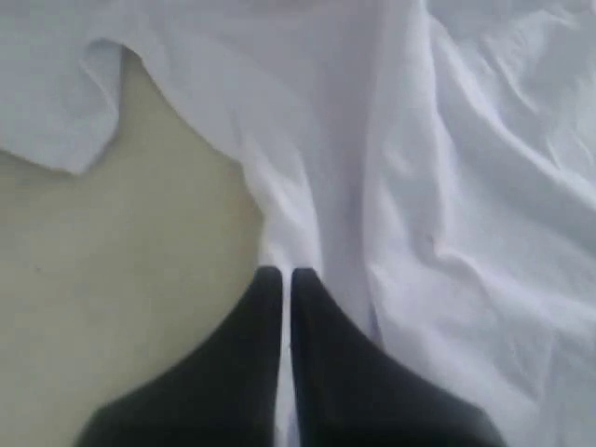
Prompt: Report the depth difference of the spot at pixel 432,33 with respect to the spot at pixel 240,221. [centimetres]
Response: 4.0 cm.

Prompt: How far away does the shirt @ 291,200 sit from the point where this was shot in centimetres?
Response: 26.1 cm.

Prompt: Quick check: how far is the shirt @ 291,200 from the spot at pixel 432,33 in centimetres?
Response: 14.3 cm.

Prompt: I'd like the distance from the camera to the spot at pixel 535,184. [centimetres]
Response: 30.2 cm.

Prompt: Please report the distance between the lens and the spot at pixel 100,214. [centimetres]
Response: 23.5 cm.

Prompt: Please tell me the depth of the spot at pixel 312,378 as seen from the camera. [centimetres]
Response: 6.7 cm.

Prompt: Please report the distance between the lens and the spot at pixel 29,165. [centimetres]
Response: 23.0 cm.

